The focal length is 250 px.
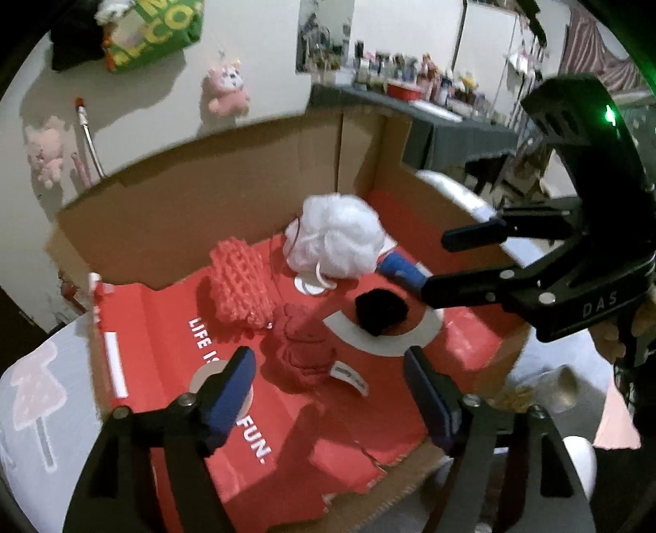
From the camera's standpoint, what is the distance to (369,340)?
0.215 metres

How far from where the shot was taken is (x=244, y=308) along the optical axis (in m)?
0.180

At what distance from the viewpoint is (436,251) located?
27.4 cm

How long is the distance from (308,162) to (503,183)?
2716mm

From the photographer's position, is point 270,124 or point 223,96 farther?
point 223,96

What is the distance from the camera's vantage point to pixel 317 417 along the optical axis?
0.172 m

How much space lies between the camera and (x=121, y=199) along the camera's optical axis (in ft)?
0.460

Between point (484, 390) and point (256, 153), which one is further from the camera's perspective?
point (256, 153)

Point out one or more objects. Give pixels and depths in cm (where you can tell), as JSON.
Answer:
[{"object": "blue roll", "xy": [399, 267], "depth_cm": 25.1}, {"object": "pale printed cover", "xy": [37, 410]}, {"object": "dark red crumpled cloth", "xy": [303, 349], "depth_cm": 17.1}, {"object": "cardboard box", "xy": [204, 213], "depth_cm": 20.6}, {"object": "white mesh pouf", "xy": [340, 242]}, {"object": "cluttered shelf", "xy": [410, 78], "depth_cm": 91.3}]

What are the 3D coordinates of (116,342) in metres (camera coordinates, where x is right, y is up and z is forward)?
(-0.176, -0.048, 0.150)

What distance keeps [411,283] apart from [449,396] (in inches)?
7.12

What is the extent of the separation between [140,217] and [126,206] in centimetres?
1.8

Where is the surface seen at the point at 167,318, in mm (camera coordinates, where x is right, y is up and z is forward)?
(-156, -33, 208)

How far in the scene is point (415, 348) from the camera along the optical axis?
107 millimetres

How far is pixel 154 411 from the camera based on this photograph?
0.218 ft

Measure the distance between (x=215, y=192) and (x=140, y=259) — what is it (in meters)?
0.096

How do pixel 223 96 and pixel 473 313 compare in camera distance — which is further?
pixel 223 96

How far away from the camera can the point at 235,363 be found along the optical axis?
0.098 metres
